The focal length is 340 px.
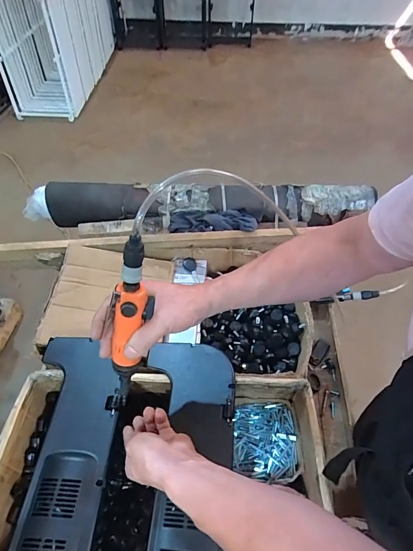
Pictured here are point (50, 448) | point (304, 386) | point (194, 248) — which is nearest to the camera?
point (50, 448)

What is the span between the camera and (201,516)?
1.239 ft

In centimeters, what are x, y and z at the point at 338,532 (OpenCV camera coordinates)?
(12.3, 23.9, 31.8)

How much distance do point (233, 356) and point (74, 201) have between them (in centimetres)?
61.0

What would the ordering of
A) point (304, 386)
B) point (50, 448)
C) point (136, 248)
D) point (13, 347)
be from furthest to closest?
point (13, 347) → point (304, 386) → point (50, 448) → point (136, 248)

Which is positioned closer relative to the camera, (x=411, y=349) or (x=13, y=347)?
(x=411, y=349)

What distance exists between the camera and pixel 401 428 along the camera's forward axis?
0.38 meters

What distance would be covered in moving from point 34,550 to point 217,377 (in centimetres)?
34.3

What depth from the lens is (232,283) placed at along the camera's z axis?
471mm

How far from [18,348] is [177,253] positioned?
1128 mm

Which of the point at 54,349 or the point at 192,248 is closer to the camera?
the point at 54,349

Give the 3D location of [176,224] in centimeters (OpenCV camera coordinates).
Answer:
(-7.9, -13.4, 90.0)

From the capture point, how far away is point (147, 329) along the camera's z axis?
0.43m

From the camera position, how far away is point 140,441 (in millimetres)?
466

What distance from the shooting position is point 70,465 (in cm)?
51.7

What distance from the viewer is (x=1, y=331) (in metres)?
1.57

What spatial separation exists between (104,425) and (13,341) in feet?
4.14

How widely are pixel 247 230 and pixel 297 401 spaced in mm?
406

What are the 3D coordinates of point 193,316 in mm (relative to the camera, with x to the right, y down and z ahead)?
(-17, 54, 447)

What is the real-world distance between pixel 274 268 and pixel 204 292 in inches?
4.13

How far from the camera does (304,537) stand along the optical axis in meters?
0.32

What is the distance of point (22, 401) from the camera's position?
0.60 meters

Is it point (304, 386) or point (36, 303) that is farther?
point (36, 303)
